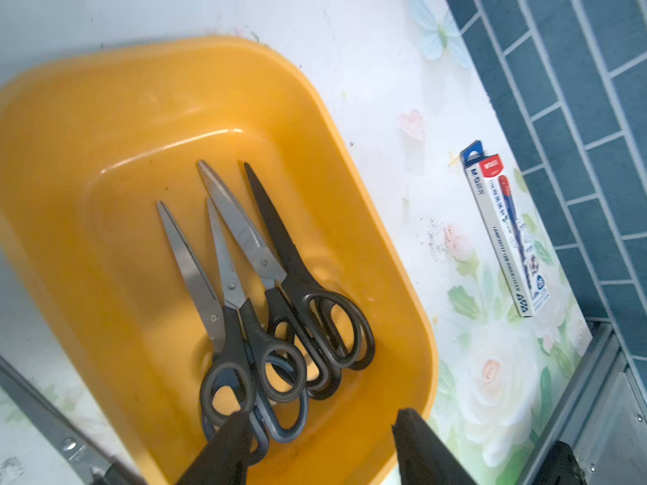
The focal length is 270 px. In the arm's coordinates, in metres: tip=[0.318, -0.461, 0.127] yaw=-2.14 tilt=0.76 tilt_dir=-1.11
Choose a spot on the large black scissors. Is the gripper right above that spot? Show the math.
Large black scissors: pixel (235, 371)
Where the gripper would land: (264, 366)
Error right in the image ≈ -0.017 m
Error up in the image ≈ -0.001 m
Image right, in the arm's axes = (cos(yaw), sin(yaw)) = (cos(-2.14), sin(-2.14)) = (-0.539, -0.842)
Image up, in the arm's axes = (-sin(yaw), cos(yaw)) = (0.842, -0.539)
Move = error right * image right + error up * image up = -0.017 * (-0.539, -0.842) + (-0.001) * (0.842, -0.539) = (0.008, 0.015) m
New position = tip + move = (0.318, -0.461) + (0.008, 0.015) = (0.326, -0.446) m
Distance to move = sqrt(0.008^2 + 0.015^2) = 0.017 m
Lined up (within 0.02 m)? 0.017 < 0.02, so yes
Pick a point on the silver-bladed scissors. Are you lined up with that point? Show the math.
Silver-bladed scissors: pixel (98, 470)
Where the gripper would land: (264, 366)
Error right in the image ≈ -0.085 m
Error up in the image ≈ -0.049 m
Image right, in the arm's axes = (cos(yaw), sin(yaw)) = (cos(-2.14), sin(-2.14)) = (-0.539, -0.842)
Image up, in the arm's axes = (-sin(yaw), cos(yaw)) = (0.842, -0.539)
Move = error right * image right + error up * image up = -0.085 * (-0.539, -0.842) + (-0.049) * (0.842, -0.539) = (0.005, 0.098) m
New position = tip + move = (0.318, -0.461) + (0.005, 0.098) = (0.323, -0.363) m
Distance to move = sqrt(0.005^2 + 0.098^2) = 0.098 m
Lined up (within 0.02 m)? 0.098 >= 0.02, so no
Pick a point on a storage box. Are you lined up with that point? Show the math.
Storage box: pixel (489, 182)
Where the gripper would land: (264, 366)
Error right in the image ≈ 0.250 m
Error up in the image ≈ 0.160 m
Image right, in the arm's axes = (cos(yaw), sin(yaw)) = (cos(-2.14), sin(-2.14)) = (-0.539, -0.842)
Image up, in the arm's axes = (-sin(yaw), cos(yaw)) = (0.842, -0.539)
Move = error right * image right + error up * image up = 0.250 * (-0.539, -0.842) + 0.160 * (0.842, -0.539) = (0.000, -0.297) m
New position = tip + move = (0.318, -0.461) + (0.000, -0.297) = (0.318, -0.758) m
Distance to move = sqrt(0.000^2 + (-0.297)^2) = 0.297 m
Lined up (within 0.02 m)? 0.297 >= 0.02, so no
